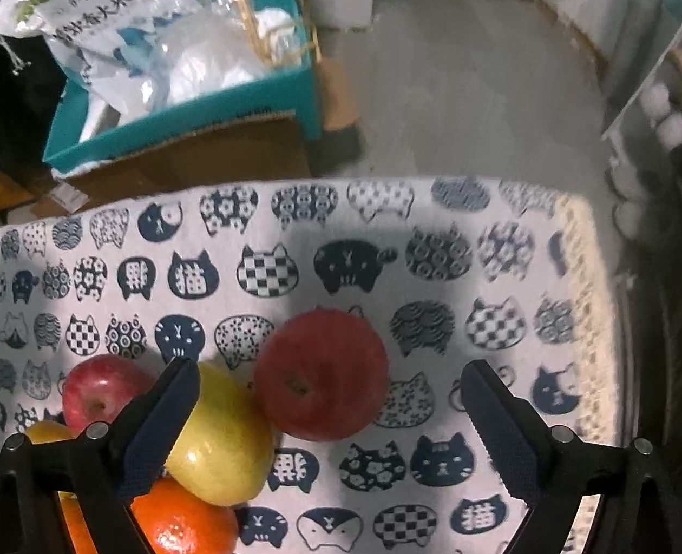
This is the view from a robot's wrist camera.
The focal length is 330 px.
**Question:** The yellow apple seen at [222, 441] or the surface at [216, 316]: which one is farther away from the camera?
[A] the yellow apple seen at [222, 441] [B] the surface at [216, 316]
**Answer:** B

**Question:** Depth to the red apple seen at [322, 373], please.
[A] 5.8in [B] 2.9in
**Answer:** A

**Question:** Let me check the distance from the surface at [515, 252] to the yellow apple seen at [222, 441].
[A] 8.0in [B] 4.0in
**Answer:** A

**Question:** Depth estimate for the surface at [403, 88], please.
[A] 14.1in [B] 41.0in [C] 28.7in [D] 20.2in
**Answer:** C

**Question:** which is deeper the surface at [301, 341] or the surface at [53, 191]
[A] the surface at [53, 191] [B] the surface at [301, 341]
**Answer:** A

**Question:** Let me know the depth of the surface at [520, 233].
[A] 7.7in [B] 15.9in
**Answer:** A

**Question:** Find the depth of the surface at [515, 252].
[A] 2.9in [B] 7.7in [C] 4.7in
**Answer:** B

